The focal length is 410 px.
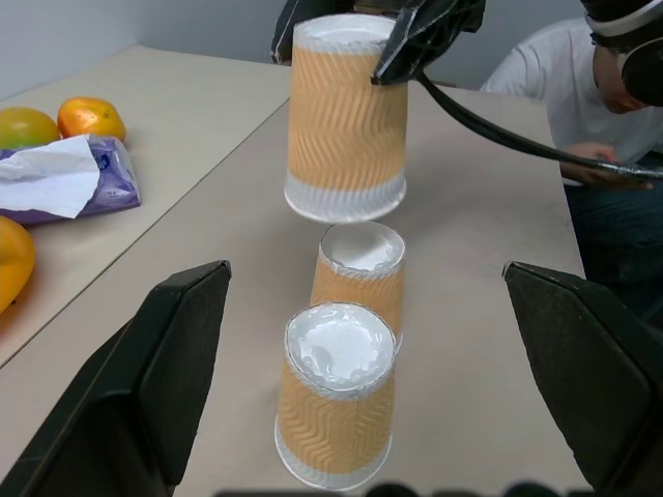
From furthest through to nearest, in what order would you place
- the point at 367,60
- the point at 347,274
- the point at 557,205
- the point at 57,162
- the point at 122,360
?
1. the point at 557,205
2. the point at 57,162
3. the point at 347,274
4. the point at 367,60
5. the point at 122,360

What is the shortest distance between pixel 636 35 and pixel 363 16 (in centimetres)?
22.1

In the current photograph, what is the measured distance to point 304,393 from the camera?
182 millimetres

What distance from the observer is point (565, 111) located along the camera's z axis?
0.942 m

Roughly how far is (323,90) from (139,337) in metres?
0.141

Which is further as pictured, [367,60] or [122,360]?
[367,60]

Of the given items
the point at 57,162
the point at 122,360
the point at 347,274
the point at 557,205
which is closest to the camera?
the point at 122,360

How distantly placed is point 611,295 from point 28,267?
14.18 inches

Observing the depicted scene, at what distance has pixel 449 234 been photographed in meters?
0.390

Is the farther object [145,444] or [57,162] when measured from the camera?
[57,162]

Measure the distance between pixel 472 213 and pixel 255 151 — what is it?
10.59 inches

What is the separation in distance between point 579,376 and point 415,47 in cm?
14.5

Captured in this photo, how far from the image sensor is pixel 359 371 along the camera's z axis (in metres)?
0.177

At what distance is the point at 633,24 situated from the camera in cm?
27.6

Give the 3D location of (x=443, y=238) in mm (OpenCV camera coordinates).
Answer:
(105, -13, 385)

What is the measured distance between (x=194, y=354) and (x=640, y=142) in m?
1.212

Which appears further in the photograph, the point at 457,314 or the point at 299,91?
the point at 457,314

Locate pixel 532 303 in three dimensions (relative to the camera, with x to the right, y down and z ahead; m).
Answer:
(0.044, 0.011, 0.089)

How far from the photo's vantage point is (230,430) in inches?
9.39

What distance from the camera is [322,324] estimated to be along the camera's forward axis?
0.196 meters

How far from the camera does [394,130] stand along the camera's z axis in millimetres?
192

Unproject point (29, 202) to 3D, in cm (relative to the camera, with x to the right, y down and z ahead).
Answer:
(-25.8, -4.3, 34.1)

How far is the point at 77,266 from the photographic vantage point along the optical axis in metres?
0.340
